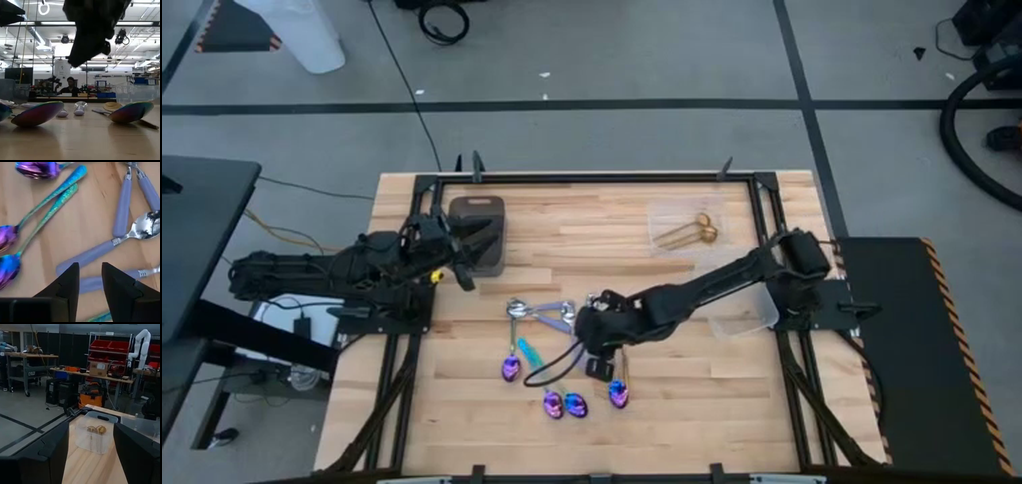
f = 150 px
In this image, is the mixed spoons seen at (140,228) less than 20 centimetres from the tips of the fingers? Yes
